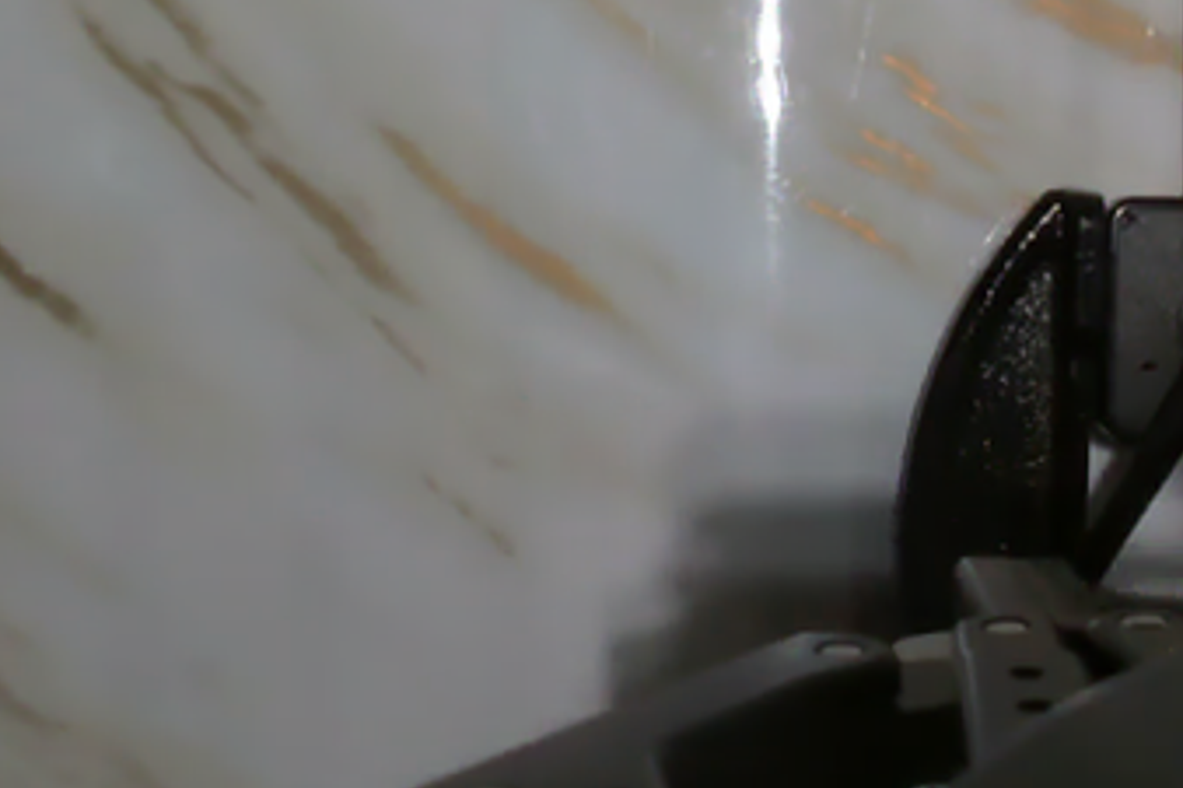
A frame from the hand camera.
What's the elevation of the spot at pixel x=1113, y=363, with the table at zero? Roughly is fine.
3 centimeters

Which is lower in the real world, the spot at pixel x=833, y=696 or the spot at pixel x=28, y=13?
the spot at pixel x=28, y=13

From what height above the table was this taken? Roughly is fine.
38 centimeters

